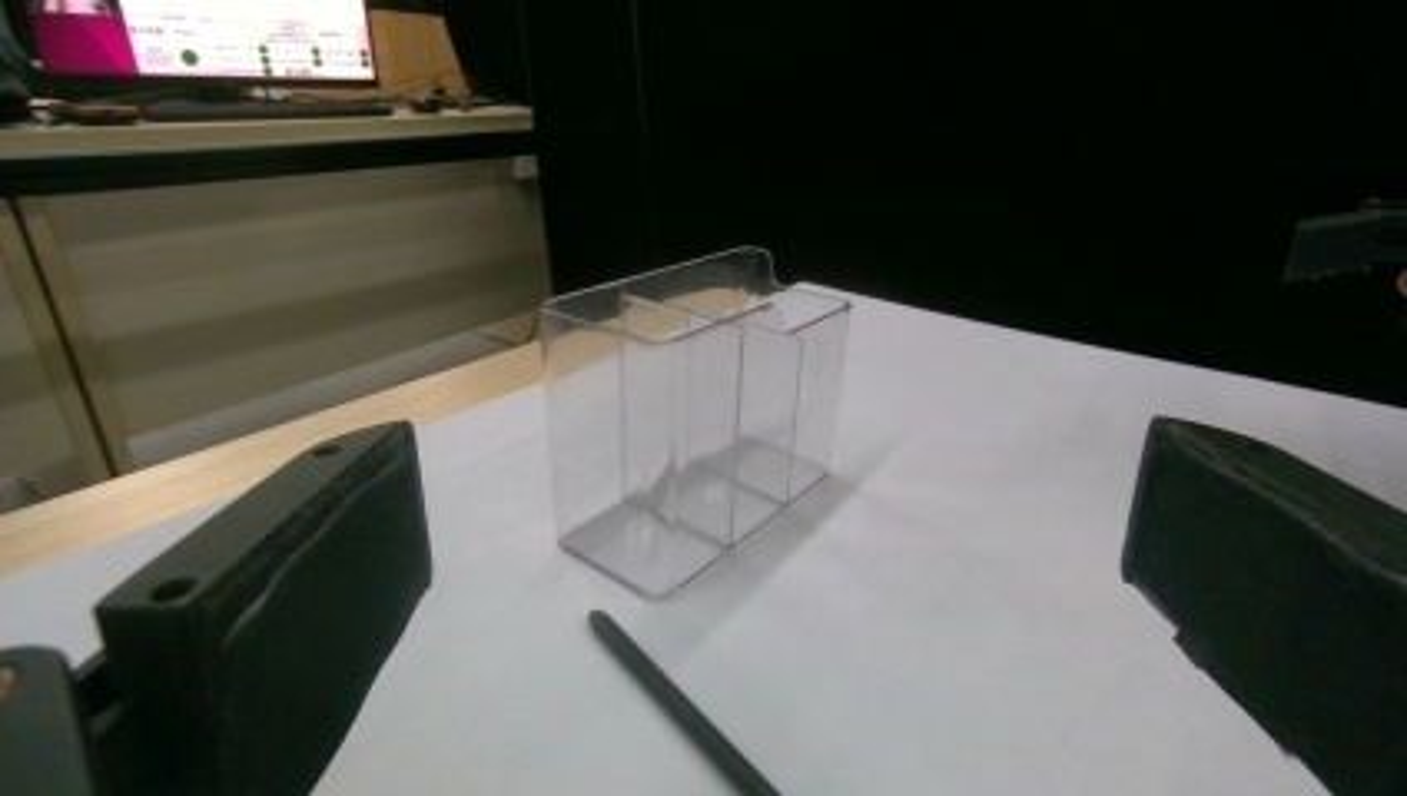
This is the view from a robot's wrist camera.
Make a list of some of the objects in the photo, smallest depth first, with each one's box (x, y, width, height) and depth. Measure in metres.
black pen: [587, 610, 190, 186], 0.224 m
clear plastic organizer: [541, 249, 309, 348], 0.241 m
black keyboard: [139, 100, 256, 23], 1.342 m
brown cardboard box: [368, 10, 100, 90], 1.960 m

